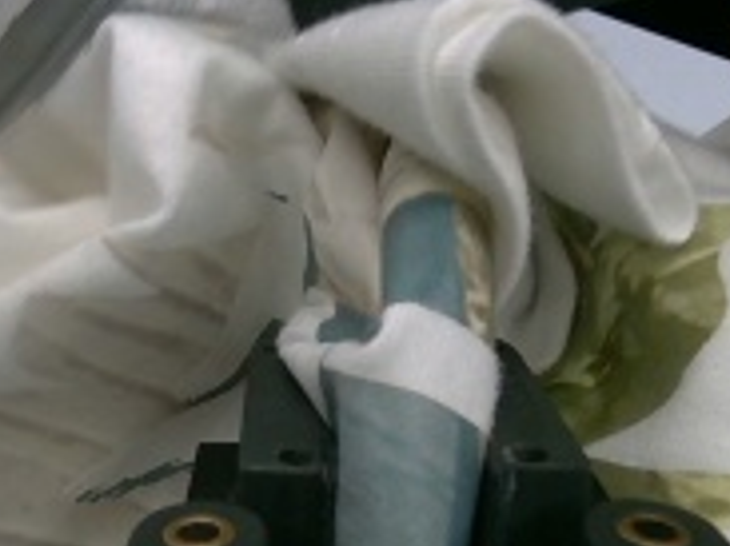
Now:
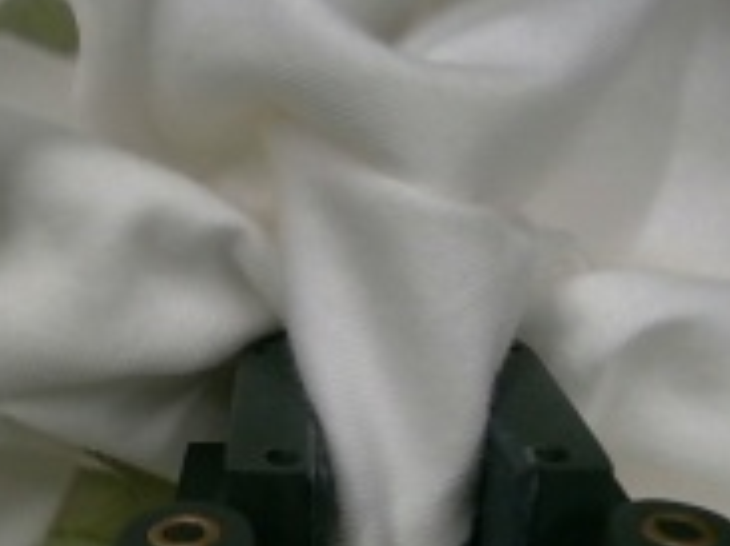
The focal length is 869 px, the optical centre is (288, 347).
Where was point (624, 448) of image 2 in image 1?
out of view
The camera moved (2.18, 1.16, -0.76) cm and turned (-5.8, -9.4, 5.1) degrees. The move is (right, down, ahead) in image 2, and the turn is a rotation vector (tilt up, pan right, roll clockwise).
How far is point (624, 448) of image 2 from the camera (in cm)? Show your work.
Same point in image 1: out of view, so can't triangulate
Depth: about 10.3 cm
